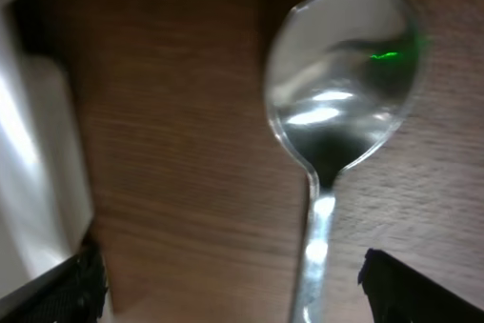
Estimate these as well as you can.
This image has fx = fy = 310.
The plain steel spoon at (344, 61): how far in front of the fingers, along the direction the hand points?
2.8 cm or so.
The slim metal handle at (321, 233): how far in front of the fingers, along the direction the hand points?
3.5 cm or so.
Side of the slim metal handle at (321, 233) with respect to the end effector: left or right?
That's right.
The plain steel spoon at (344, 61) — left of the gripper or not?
Nope.
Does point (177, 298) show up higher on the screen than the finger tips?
Nope.
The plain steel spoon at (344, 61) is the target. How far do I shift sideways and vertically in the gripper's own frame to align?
It's 3.5 cm to the right and 5.6 cm up in the gripper's frame.
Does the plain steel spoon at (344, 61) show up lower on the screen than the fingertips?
Nope.
